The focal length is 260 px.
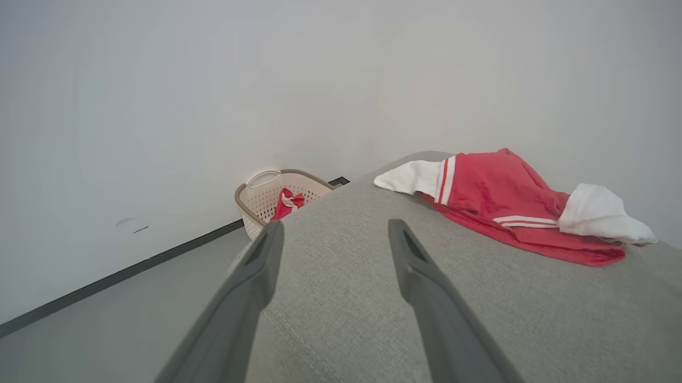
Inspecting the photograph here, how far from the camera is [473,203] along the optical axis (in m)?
0.32

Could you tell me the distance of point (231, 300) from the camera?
0.07 metres

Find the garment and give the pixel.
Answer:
(501, 205)

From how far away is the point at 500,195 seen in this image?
0.33 metres
